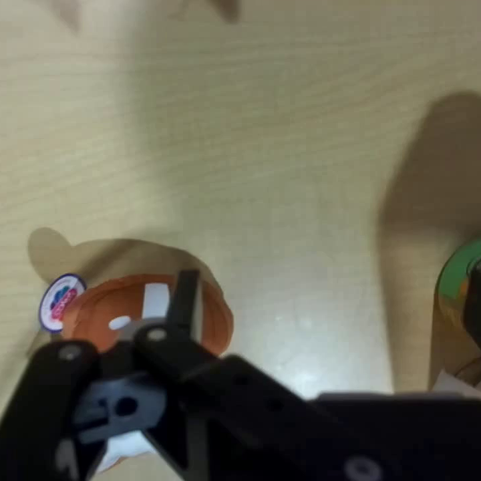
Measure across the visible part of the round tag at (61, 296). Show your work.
Physical span ≈ 3.7 cm
Endpoints: (43, 328), (75, 274)
Span in pixels = √((75 − 43)² + (328 − 274)²) = 63 px
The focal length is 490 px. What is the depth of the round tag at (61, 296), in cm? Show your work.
Distance = focal length × physical span ÷ span in pixels = 490 × 3.7 ÷ 63 = 28.8 cm
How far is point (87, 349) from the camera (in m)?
0.110
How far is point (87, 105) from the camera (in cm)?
31.9
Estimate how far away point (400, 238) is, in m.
0.365
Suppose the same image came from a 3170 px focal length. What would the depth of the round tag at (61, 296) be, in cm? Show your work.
Distance = focal length × physical span ÷ span in pixels = 3170 × 3.7 ÷ 63 = 186.2 cm
